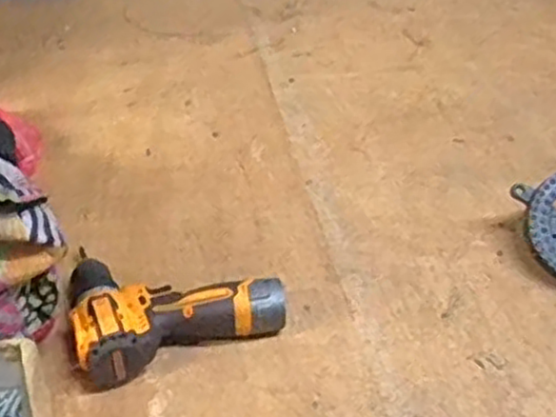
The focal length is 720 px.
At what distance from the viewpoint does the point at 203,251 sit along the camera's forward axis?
2.711ft

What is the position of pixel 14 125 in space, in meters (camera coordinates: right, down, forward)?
(-0.325, -0.103, 0.891)

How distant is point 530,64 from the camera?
1.094m

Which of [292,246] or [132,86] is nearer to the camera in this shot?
[292,246]

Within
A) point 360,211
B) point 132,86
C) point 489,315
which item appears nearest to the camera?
point 489,315

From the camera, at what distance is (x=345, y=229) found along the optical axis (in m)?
0.854

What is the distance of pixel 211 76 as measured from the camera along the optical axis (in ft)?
3.431

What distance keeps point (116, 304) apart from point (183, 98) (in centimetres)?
39.4

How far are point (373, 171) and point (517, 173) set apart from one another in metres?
0.185

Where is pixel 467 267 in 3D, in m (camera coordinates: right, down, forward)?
(0.214, 0.066, 0.818)

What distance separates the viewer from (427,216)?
2.865 ft

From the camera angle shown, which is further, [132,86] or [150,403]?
[132,86]

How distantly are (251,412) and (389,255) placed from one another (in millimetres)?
248

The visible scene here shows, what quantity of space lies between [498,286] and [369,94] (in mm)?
362

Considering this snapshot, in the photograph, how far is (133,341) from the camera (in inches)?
26.66

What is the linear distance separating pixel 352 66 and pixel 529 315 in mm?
478

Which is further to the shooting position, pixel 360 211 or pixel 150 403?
pixel 360 211

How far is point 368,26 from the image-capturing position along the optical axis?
45.62 inches

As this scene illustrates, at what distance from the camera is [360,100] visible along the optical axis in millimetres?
1029

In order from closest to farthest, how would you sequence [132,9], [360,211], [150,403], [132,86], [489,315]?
[150,403] < [489,315] < [360,211] < [132,86] < [132,9]

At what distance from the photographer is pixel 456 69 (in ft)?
3.548

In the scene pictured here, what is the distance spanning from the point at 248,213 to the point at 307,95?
9.52 inches

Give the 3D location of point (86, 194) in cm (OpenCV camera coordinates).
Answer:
(-23.5, -1.7, 88.4)
